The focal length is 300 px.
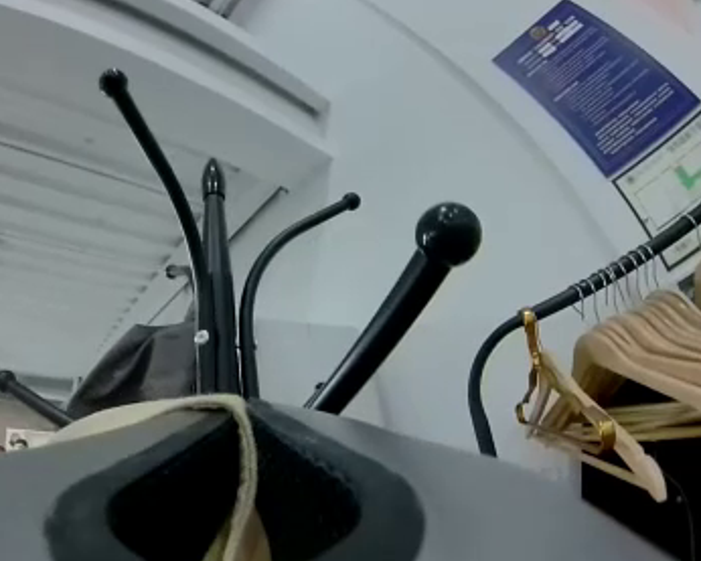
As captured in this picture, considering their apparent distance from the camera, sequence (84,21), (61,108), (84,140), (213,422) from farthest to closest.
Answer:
1. (84,140)
2. (61,108)
3. (84,21)
4. (213,422)

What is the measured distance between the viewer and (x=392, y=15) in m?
1.028

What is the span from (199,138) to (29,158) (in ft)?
2.940

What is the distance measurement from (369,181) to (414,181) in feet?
0.551

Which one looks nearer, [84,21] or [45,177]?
[84,21]

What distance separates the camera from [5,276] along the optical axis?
1311mm

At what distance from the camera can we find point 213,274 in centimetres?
23.8

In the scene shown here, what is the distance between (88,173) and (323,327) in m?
1.289

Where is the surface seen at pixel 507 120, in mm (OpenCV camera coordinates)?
(427, -393, 743)

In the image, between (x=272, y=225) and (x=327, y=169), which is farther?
(x=272, y=225)

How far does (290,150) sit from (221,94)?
343 mm

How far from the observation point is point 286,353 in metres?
0.607

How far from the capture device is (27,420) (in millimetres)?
2946

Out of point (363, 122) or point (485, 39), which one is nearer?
point (485, 39)

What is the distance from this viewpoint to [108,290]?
1907mm

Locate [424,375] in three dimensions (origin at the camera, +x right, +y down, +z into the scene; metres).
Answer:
(0.188, 0.233, 0.780)

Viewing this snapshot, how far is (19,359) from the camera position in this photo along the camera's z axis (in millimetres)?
2674

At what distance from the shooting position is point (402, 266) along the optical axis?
88.7 cm

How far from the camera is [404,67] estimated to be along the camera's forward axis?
97.5cm

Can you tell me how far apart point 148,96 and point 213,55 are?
35.0 cm

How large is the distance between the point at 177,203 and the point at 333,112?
1163 millimetres

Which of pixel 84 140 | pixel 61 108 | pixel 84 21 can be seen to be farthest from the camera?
pixel 84 140

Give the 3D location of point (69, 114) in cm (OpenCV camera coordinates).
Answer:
(-104.5, -65.5, 74.3)
